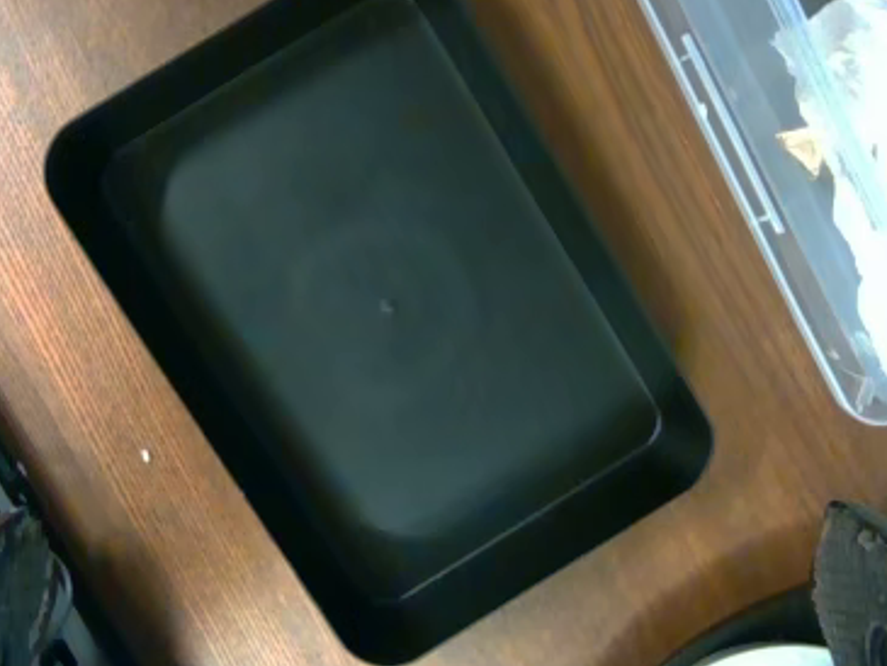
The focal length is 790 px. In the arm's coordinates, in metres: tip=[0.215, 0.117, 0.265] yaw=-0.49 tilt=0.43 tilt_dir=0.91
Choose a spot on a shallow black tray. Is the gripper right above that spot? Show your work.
Shallow black tray: at (317, 200)
Going straight down, the gripper lands at: (395, 324)
Gap right in the image ~ -0.036 m
Gap up in the image ~ 0.058 m
Image right, in the arm's axes = (cos(yaw), sin(yaw)) = (cos(-0.49), sin(-0.49)) = (0.882, -0.471)
Image up, in the arm's axes = (-sin(yaw), cos(yaw)) = (0.471, 0.882)
Move = gap right * image right + gap up * image up = -0.036 * (0.882, -0.471) + 0.058 * (0.471, 0.882) = (-0.004, 0.068) m
Goal = tip + move = (0.215, 0.117) + (-0.004, 0.068) = (0.211, 0.185) m
Length of the move = sqrt((-0.004)**2 + 0.068**2) = 0.068 m
Lined up (within 0.02 m)? 0.068 >= 0.02, so no
